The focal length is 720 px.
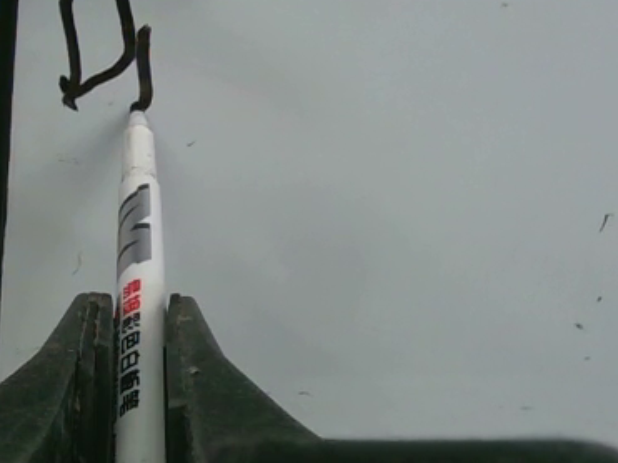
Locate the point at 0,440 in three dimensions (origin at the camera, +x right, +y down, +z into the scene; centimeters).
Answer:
(-3.2, 2.2, 7.1)

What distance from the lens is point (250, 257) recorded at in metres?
0.231

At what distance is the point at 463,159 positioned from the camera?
0.221 metres

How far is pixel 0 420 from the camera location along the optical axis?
0.078 m

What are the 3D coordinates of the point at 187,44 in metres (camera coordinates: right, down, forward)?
(-0.031, -0.048, 0.181)

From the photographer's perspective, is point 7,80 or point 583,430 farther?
point 583,430

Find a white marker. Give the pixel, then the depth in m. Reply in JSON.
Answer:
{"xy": [135, 232], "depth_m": 0.149}

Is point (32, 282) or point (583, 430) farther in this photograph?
point (583, 430)

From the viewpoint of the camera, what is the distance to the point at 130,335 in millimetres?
129

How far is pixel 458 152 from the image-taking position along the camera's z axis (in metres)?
0.219

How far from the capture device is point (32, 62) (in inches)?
6.94

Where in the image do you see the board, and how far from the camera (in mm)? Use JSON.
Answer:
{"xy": [458, 150], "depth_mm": 219}

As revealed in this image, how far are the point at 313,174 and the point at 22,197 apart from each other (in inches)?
3.38

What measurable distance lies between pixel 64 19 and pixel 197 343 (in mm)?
102

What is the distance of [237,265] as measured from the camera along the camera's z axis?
23.2 cm

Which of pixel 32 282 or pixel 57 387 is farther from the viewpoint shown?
pixel 32 282

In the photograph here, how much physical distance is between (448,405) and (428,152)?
0.398ft

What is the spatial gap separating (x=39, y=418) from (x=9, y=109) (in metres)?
0.128

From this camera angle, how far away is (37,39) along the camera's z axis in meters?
0.173
